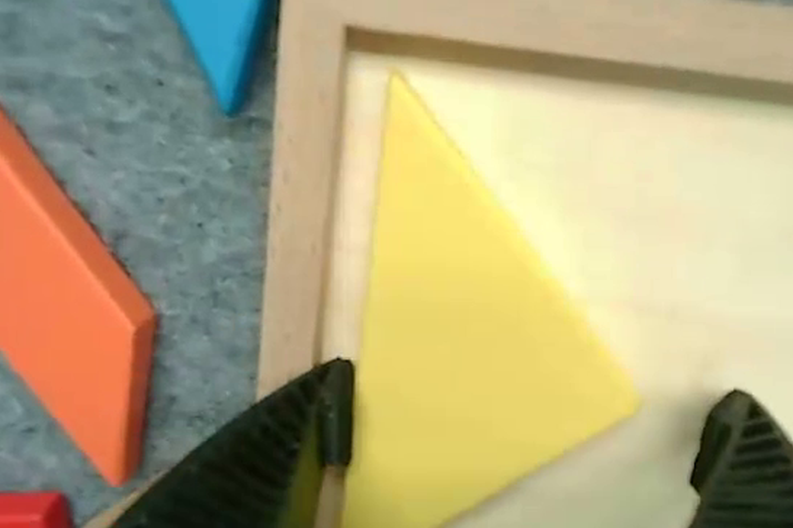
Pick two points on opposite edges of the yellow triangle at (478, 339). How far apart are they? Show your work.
Real span ≈ 4.1 cm
Edge pixels: (363, 327), (612, 353)
Span in the image = √((612 − 363)² + (353 − 327)²) = 250 px
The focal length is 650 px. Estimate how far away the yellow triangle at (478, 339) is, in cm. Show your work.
Distance = focal length × real span ÷ span in the image = 650 × 4.1 ÷ 250 = 10.7 cm
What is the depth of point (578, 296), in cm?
11.2
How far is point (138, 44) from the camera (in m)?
0.107
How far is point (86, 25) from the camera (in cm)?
10.7
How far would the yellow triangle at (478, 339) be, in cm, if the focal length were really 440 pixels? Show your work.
Distance = focal length × real span ÷ span in the image = 440 × 4.1 ÷ 250 = 7.2 cm
